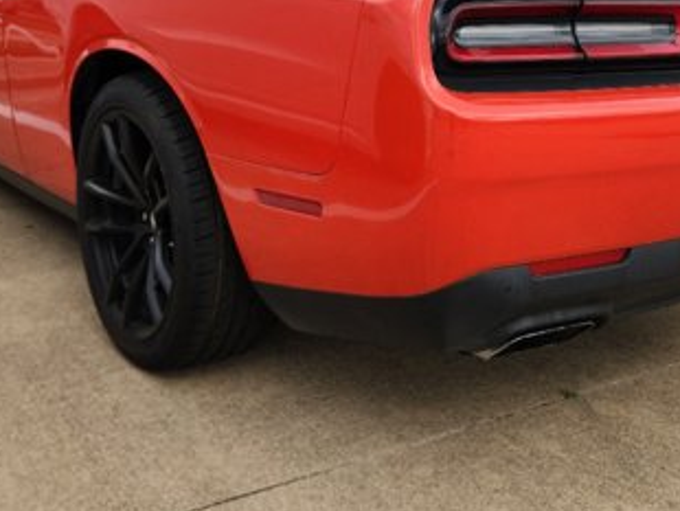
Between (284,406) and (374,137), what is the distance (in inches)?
35.7

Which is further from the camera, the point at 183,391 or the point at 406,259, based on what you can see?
the point at 183,391

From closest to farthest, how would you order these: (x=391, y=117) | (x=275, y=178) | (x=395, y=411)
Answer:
(x=391, y=117) → (x=275, y=178) → (x=395, y=411)

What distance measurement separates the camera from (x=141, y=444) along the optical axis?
2.16 metres

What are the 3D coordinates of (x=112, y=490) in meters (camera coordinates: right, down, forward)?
(-0.46, 0.47, 1.98)

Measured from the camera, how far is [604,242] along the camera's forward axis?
1810mm

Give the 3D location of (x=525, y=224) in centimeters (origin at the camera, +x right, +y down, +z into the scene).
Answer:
(34, -6, 171)

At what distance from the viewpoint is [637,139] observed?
1749 mm

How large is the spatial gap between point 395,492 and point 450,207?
2.21 ft

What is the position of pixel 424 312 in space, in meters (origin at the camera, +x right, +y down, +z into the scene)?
(0.16, 0.10, 1.77)

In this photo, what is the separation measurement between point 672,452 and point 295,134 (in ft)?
3.67

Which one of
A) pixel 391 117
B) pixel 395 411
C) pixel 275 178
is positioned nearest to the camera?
pixel 391 117

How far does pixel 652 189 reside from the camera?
5.96 feet

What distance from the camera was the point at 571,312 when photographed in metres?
1.82

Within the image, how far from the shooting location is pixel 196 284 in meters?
2.23

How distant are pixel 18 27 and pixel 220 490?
68.9 inches

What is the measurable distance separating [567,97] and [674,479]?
88cm

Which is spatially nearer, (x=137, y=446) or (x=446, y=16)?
(x=446, y=16)

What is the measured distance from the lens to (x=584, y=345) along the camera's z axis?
8.81ft

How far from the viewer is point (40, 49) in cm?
282

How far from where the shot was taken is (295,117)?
1.81 metres

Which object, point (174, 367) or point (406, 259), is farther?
point (174, 367)

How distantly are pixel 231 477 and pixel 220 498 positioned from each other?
0.28 ft
